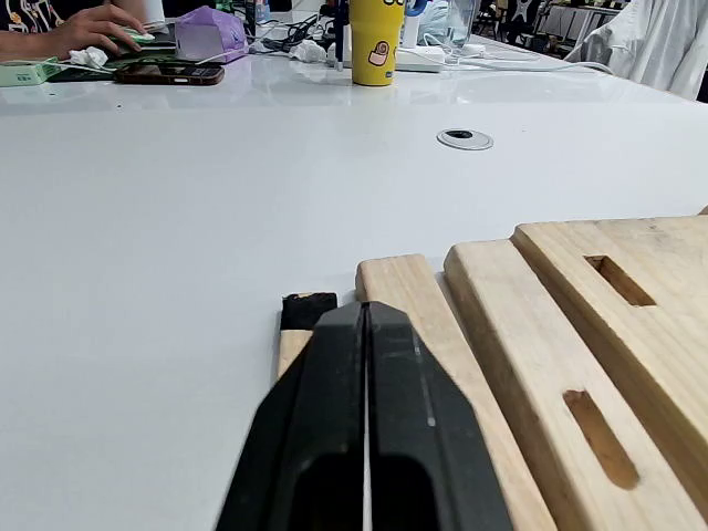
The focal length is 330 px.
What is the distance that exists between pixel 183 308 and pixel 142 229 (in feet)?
0.276

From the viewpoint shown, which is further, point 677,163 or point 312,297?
point 677,163

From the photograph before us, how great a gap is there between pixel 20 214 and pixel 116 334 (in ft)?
0.498

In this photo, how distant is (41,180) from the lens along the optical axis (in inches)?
10.00

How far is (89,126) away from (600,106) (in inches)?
25.72

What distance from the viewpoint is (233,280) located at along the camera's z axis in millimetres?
182

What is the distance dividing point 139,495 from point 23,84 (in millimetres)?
657

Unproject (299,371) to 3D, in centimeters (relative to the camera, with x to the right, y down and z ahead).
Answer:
(-1.3, 1.7, 7.1)

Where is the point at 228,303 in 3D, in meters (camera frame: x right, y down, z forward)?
(-0.067, 0.007, 0.169)

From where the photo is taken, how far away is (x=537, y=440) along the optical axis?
0.105 m

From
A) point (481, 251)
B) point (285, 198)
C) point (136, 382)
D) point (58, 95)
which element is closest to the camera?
point (136, 382)

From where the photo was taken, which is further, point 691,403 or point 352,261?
point 352,261

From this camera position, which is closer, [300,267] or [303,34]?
[300,267]

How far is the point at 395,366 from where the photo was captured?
0.226ft

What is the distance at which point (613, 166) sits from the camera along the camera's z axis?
319 mm

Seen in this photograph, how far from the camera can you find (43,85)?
1.544 ft

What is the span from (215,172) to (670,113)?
0.629 metres

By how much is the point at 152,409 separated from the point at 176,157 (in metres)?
0.248

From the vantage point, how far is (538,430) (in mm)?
105

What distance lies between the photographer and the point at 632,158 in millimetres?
339

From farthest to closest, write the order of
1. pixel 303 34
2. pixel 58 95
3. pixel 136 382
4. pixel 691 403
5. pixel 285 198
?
pixel 303 34, pixel 58 95, pixel 285 198, pixel 136 382, pixel 691 403

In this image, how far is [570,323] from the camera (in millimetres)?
137

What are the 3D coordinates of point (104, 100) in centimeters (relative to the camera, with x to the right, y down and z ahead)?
(-32.3, -23.9, 42.0)
